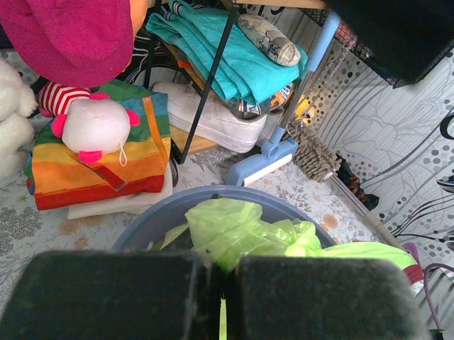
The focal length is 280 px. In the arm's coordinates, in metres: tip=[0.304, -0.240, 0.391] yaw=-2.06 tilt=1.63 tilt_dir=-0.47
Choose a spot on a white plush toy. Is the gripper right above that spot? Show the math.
White plush toy: at (18, 103)
Spot straight below the gripper: (138, 338)
Error right in the image ≈ -0.267 m
Error up in the image ≈ 0.275 m
Image right, in the arm's axes = (cos(yaw), sin(yaw)) = (cos(-2.06), sin(-2.06)) = (-0.470, -0.883)
Image up, in the arm's axes = (-sin(yaw), cos(yaw)) = (0.883, -0.470)
Move = error right × image right + error up × image up = -0.267 × (-0.470, -0.883) + 0.275 × (0.883, -0.470) = (0.368, 0.107) m
Target = tip + move = (0.304, -0.240) + (0.368, 0.107) = (0.672, -0.133) m
Distance to move = √(0.368² + 0.107²) = 0.383 m
Lined up (within 0.02 m)? 0.383 ≥ 0.02, so no
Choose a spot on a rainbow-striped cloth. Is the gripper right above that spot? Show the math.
Rainbow-striped cloth: at (60, 180)
Spot straight below the gripper: (138, 338)
Error right in the image ≈ -0.184 m
Error up in the image ≈ 0.208 m
Image right, in the arm's axes = (cos(yaw), sin(yaw)) = (cos(-2.06), sin(-2.06)) = (-0.470, -0.883)
Image up, in the arm's axes = (-sin(yaw), cos(yaw)) = (0.883, -0.470)
Move = error right × image right + error up × image up = -0.184 × (-0.470, -0.883) + 0.208 × (0.883, -0.470) = (0.270, 0.065) m
Target = tip + move = (0.304, -0.240) + (0.270, 0.065) = (0.574, -0.175) m
Distance to move = √(0.270² + 0.065²) = 0.278 m
Lined up (within 0.02 m)? 0.278 ≥ 0.02, so no
